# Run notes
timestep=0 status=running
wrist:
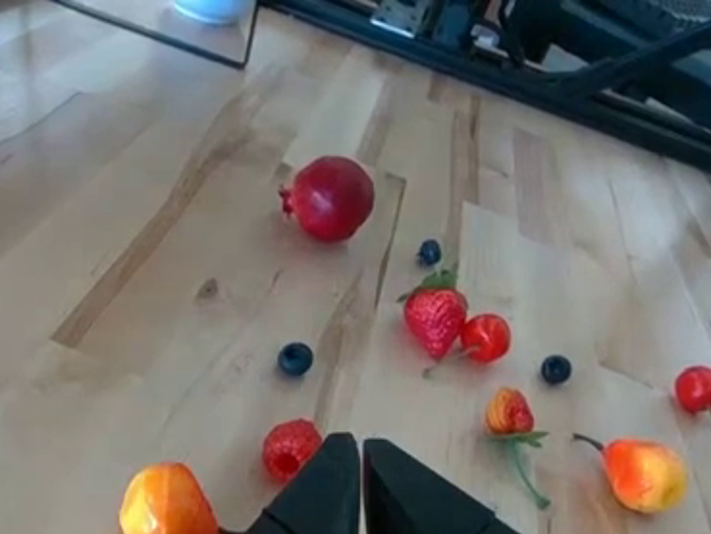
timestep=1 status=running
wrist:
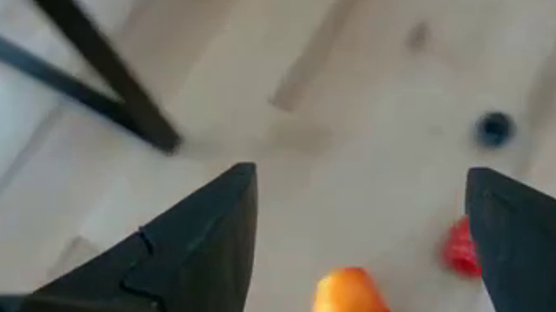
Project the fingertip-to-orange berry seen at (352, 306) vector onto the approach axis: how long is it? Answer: around 6.5 cm
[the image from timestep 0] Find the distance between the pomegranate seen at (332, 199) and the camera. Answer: around 35.4 cm
